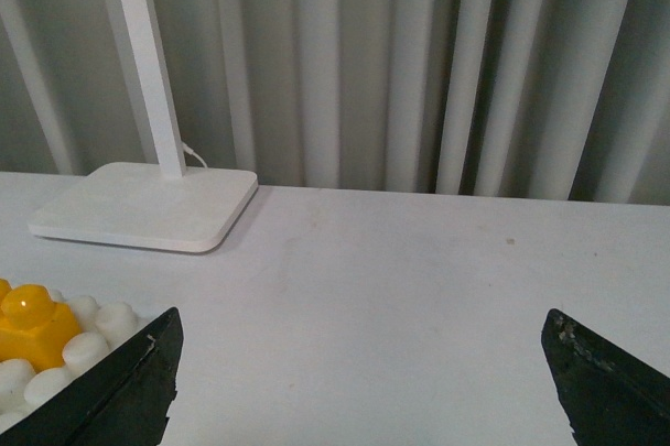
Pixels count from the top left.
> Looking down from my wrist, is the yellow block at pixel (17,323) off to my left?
Yes.
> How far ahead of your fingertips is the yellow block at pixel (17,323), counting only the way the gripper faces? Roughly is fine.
11 centimeters.
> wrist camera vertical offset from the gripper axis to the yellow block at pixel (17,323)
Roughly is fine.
Down: 11 centimeters.
